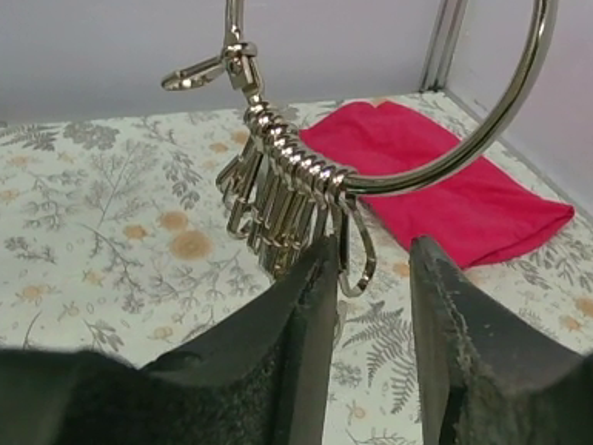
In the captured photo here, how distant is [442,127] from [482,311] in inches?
28.99

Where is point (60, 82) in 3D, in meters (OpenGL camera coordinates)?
(-0.291, 0.176, -0.779)

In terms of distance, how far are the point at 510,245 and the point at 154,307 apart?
36.7 cm

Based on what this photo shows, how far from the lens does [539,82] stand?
0.784 meters

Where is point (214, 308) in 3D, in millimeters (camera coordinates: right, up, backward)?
(-69, -73, -542)

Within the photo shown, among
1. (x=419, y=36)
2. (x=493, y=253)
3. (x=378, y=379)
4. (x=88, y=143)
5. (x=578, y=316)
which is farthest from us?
(x=419, y=36)

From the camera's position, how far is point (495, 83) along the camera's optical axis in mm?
869

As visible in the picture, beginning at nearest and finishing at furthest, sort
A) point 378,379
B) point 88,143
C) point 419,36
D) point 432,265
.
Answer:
1. point 432,265
2. point 378,379
3. point 88,143
4. point 419,36

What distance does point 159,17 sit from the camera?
0.767 m

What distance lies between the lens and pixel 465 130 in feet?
2.787

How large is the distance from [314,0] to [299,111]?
15.9cm

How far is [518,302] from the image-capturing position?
0.589m

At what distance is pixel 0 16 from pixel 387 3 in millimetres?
503

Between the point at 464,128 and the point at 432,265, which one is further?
the point at 464,128

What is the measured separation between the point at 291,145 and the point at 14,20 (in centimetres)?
68.3

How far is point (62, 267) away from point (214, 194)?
0.560 ft

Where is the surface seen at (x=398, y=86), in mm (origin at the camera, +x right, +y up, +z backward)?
(170, 227, -985)

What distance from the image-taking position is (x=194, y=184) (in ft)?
2.216

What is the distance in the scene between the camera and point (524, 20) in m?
0.787

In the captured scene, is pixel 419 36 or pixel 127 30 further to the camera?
pixel 419 36

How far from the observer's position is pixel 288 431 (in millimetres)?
73

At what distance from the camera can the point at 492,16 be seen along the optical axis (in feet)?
2.768
